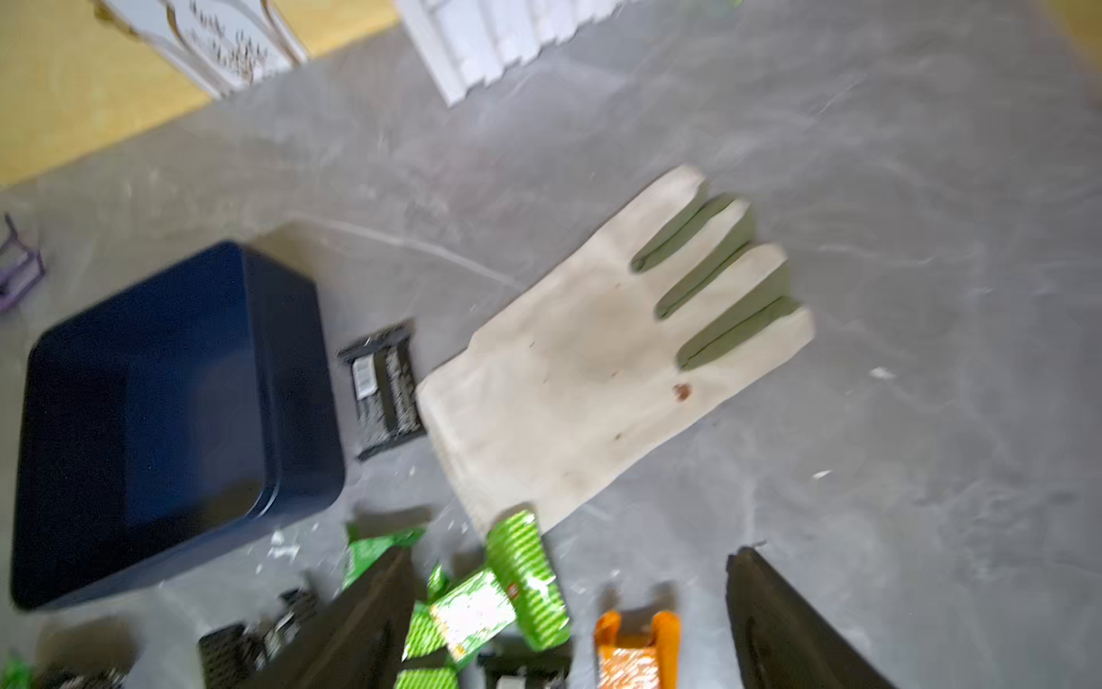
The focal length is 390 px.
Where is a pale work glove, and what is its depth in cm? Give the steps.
Pixel: (597, 357)
Edges: (443, 468), (761, 242)
Span in the image = √((761 − 443)² + (468 − 242)²) = 390 px
Actual span ≈ 25.1 cm
Depth = focal length × actual span ÷ span in the image = 390 × 25.1 ÷ 390 = 25.1 cm
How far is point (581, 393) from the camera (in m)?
0.25
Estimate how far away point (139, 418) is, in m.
0.32
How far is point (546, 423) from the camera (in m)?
0.25
